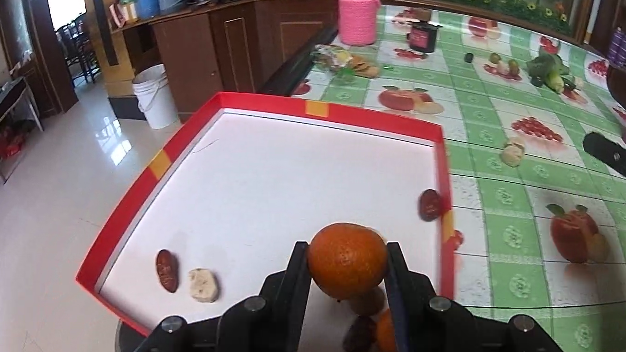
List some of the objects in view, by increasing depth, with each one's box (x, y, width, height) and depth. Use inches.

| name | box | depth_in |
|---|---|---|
| dried red date | [156, 249, 23, 44] | 6.5 |
| dried red date | [418, 189, 24, 32] | 8.9 |
| white plastic bucket | [132, 64, 46, 65] | 55.9 |

